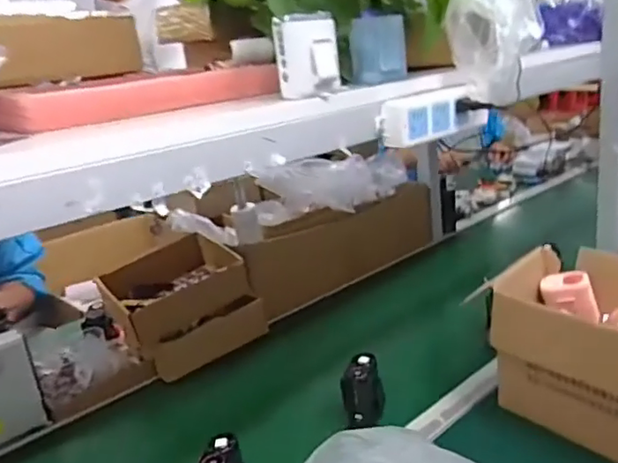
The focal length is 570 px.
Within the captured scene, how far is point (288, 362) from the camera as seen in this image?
105.9cm

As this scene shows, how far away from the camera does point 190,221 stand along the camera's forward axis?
114.3 centimetres

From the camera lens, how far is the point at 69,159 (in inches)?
17.73

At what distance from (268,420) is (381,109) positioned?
0.545 meters

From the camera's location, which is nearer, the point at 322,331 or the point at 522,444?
the point at 522,444

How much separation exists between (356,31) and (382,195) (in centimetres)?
68.8

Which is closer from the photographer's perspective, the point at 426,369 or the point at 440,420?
the point at 440,420

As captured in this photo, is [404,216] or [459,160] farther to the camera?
[459,160]

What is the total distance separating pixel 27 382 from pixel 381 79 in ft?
2.077

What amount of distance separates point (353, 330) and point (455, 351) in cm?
20.4

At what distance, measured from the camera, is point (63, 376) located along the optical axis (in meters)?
0.942

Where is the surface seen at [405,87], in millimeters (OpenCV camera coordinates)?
(116, -172, 678)

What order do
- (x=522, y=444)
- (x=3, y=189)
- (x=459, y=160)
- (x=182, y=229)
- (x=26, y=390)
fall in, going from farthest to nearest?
(x=459, y=160) → (x=182, y=229) → (x=26, y=390) → (x=522, y=444) → (x=3, y=189)

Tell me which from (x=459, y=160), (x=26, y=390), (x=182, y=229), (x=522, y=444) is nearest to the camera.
(x=522, y=444)

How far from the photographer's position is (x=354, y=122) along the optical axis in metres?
0.625

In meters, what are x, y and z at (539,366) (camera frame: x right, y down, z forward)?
(0.291, 0.170, 0.713)

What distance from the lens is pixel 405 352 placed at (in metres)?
1.106

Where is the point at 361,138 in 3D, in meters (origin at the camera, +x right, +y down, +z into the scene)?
(0.060, -0.104, 0.640)

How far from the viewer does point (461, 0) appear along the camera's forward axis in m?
0.702

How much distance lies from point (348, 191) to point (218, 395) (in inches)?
19.24

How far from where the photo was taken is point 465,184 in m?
2.024

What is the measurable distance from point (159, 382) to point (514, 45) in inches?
29.04

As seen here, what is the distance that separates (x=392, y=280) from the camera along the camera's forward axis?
130.7cm
